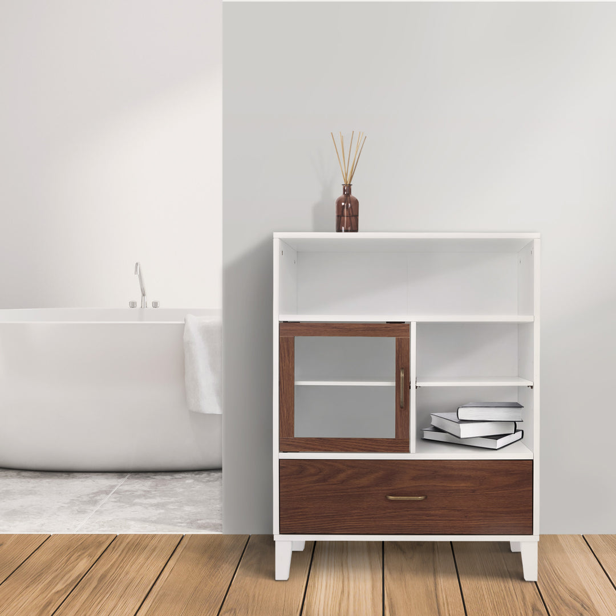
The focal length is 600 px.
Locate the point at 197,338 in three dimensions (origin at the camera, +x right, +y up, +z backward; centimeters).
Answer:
(-44, -12, -241)

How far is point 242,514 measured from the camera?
1906 millimetres

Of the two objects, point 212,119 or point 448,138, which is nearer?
point 448,138

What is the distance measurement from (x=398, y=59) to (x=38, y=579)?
5.91 feet

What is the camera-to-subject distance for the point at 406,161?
6.16 feet

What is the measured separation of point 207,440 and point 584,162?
1715 millimetres

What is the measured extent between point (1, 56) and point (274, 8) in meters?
2.50

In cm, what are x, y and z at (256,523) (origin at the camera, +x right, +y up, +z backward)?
(-16, -68, -191)

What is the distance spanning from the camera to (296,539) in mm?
1562

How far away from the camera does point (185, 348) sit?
95.0 inches

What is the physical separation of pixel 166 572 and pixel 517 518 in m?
0.94

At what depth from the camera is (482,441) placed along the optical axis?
162 centimetres

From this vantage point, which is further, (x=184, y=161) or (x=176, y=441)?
(x=184, y=161)

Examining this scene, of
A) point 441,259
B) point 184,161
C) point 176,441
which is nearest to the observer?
point 441,259

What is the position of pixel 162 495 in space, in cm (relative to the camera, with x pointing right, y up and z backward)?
(-54, -70, -225)

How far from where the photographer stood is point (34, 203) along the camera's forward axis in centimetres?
359

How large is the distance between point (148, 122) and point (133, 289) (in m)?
0.99

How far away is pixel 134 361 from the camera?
247 centimetres

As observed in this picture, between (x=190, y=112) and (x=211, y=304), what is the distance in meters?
1.15

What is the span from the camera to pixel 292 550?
176 cm

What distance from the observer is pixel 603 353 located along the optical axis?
186cm

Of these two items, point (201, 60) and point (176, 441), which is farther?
point (201, 60)

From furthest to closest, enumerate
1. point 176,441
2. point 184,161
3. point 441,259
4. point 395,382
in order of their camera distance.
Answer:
point 184,161, point 176,441, point 441,259, point 395,382
